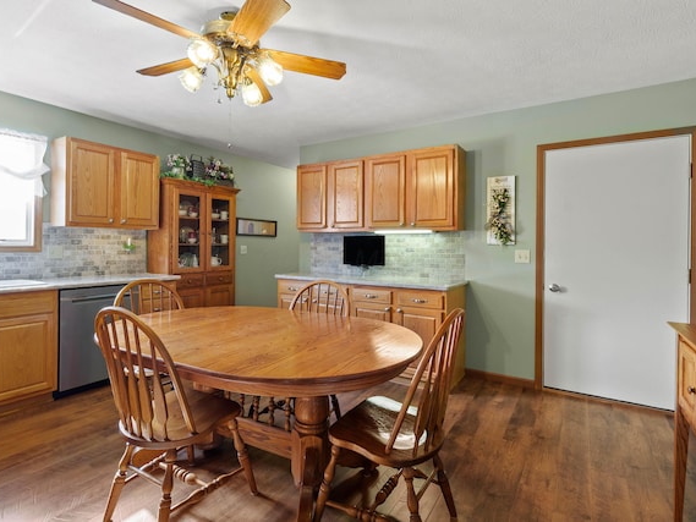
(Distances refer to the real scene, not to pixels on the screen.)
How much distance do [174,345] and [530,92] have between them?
123 inches

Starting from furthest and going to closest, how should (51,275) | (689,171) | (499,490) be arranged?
(51,275), (689,171), (499,490)

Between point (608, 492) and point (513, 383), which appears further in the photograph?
point (513, 383)

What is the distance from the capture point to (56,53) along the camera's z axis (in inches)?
96.5

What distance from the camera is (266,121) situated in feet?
12.6

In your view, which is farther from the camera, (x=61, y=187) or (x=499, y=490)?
(x=61, y=187)

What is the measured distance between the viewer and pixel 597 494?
77.3 inches

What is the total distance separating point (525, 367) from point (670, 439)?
3.45ft

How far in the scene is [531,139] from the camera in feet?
11.2

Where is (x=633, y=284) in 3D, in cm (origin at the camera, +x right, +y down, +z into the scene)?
(213, 17, 303)

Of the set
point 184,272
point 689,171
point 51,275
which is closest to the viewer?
point 689,171

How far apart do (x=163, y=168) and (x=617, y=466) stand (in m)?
4.62

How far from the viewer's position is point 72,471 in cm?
203

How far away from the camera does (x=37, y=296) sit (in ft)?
9.19

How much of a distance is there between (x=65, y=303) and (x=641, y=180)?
441 centimetres

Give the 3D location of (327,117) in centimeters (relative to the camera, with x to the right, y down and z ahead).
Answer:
(-20, -135, 374)

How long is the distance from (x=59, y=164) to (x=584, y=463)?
4.33 m

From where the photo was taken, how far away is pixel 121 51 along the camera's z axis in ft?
8.07

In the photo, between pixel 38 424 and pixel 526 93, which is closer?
pixel 38 424

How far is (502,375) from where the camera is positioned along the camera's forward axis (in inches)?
139

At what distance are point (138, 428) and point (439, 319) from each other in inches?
92.9

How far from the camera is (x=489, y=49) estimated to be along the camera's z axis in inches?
97.0

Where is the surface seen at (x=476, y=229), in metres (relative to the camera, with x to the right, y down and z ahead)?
(1.17, -0.29, 3.66)
